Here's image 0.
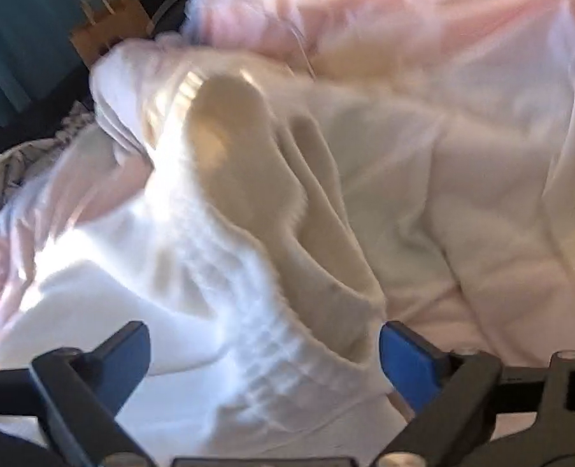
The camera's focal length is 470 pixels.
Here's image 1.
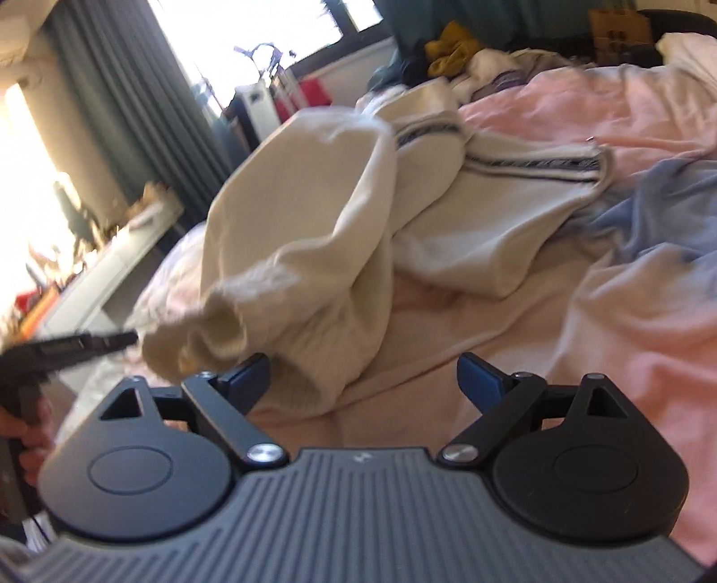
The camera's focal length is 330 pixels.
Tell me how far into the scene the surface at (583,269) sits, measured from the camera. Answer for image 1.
213 millimeters
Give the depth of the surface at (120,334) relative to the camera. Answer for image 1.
223 millimeters
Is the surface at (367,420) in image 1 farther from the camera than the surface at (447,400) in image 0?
yes
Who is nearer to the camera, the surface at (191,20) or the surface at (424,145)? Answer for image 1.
the surface at (424,145)
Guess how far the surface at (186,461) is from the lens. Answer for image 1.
49 millimeters
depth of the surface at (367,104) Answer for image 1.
1180 millimeters
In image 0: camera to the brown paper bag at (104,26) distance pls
1424 millimeters
